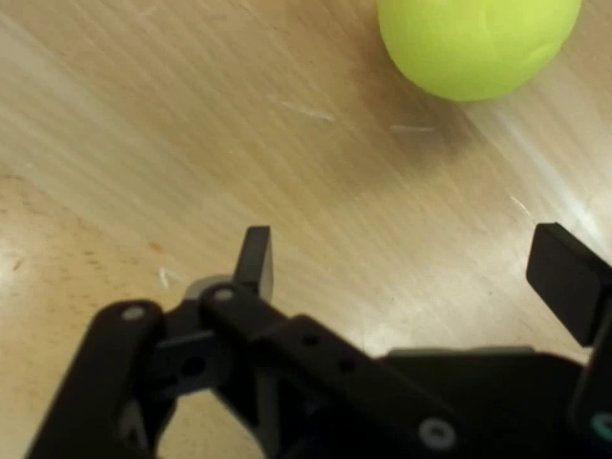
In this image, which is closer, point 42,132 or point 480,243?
point 42,132

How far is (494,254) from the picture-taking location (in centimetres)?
20.4

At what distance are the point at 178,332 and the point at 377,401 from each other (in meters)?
0.052

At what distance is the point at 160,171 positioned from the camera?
184 mm

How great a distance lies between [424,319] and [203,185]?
4.45 inches

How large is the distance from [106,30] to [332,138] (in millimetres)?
89

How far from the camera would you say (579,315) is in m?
0.126

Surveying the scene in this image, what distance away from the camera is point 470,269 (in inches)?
8.07

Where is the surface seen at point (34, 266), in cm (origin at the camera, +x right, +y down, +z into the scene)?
(-10.6, 1.5, 19.0)

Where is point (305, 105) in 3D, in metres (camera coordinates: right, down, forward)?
(0.000, -0.048, 0.182)

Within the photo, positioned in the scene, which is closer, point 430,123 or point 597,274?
point 597,274

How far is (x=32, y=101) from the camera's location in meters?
0.174

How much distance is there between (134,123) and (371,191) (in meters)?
0.095

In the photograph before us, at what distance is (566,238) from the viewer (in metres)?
0.136

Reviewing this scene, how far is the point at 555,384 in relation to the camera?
0.273 feet

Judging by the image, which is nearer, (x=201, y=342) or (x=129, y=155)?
(x=201, y=342)

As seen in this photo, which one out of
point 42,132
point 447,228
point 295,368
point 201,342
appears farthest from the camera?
point 447,228

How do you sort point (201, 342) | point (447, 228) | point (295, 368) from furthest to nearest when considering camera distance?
1. point (447, 228)
2. point (201, 342)
3. point (295, 368)

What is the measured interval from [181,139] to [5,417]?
14.1 cm

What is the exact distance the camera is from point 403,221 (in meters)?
0.197

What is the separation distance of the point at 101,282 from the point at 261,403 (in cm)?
12.0

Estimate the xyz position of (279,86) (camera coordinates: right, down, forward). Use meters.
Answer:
(-0.010, -0.055, 0.179)

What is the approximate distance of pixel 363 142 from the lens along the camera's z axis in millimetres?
187
